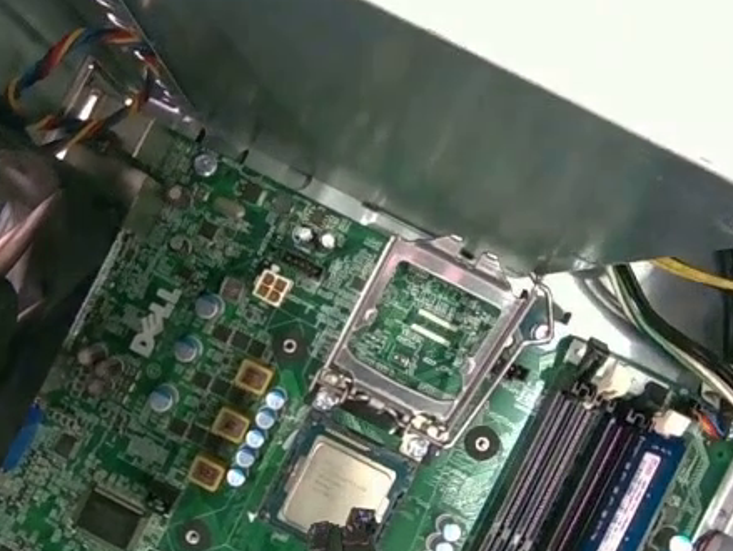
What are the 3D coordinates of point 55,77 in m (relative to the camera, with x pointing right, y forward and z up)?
(-0.084, 0.173, 0.054)

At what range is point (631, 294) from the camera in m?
0.230

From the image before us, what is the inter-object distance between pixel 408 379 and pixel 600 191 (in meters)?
0.123

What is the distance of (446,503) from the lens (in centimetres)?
23.2

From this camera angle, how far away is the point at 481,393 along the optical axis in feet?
0.757

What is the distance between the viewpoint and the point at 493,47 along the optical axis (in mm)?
95

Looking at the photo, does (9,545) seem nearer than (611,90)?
No

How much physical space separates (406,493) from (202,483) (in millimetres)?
70

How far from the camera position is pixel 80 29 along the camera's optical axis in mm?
150

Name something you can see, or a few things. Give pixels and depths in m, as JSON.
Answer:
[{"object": "cpu", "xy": [336, 486], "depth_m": 0.223}, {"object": "green motherboard", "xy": [169, 381], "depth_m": 0.227}]

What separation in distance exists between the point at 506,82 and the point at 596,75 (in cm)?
1.2

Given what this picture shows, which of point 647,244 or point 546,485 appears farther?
point 546,485

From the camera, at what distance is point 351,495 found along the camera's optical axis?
22.3cm

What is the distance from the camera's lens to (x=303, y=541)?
22.6 centimetres

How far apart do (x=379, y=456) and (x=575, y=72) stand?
0.161 meters

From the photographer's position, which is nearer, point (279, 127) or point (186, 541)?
point (279, 127)

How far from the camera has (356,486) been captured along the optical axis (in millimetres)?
224

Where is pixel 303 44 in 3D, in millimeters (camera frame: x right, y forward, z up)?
(-12, 122, 42)
